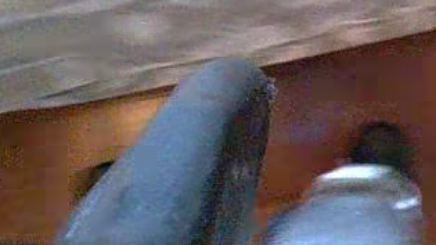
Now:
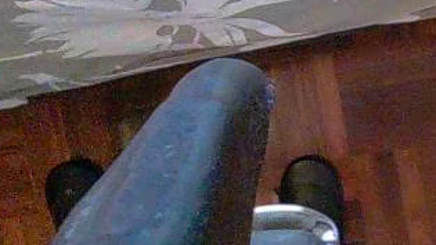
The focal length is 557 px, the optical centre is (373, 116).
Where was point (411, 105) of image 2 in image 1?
hidden
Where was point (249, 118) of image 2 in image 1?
on the gripper
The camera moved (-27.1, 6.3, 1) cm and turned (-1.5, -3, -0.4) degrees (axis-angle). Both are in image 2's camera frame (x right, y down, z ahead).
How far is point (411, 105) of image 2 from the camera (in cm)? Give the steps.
Match in image 1: hidden, so can't triangulate
Depth by eye ~ 69.1 cm
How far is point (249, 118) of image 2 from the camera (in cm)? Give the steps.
Match in image 1: it moves with the camera, so can't triangulate
Depth by eye ~ 8.7 cm
